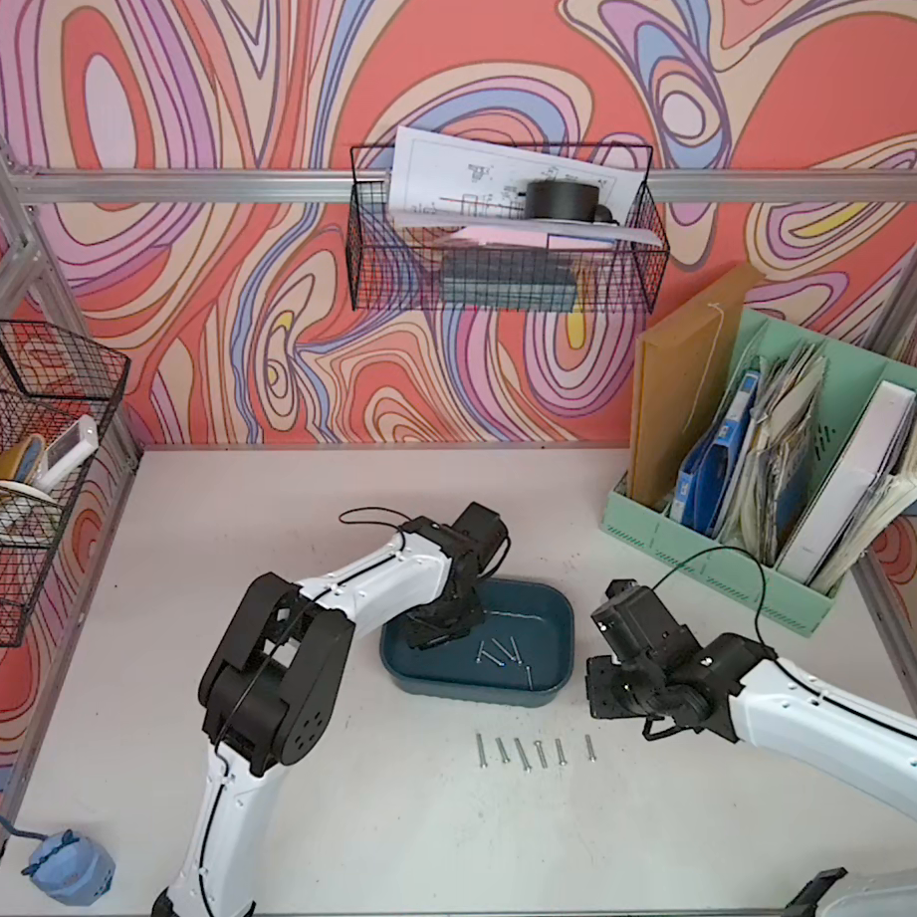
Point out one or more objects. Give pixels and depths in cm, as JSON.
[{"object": "white binder", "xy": [879, 435], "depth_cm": 87.3}, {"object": "blue folder", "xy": [703, 483], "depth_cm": 100.2}, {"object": "stack of papers in organizer", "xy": [788, 379], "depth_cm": 94.8}, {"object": "brown cardboard folder", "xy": [683, 357], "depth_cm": 88.9}, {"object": "green file organizer box", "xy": [778, 464], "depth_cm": 91.1}]
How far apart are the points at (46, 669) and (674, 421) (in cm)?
95.3
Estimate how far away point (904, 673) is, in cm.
99.2
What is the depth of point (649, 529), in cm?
104.6
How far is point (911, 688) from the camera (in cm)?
97.7
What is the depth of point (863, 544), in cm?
91.7
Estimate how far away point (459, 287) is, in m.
0.834
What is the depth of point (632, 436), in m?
0.979
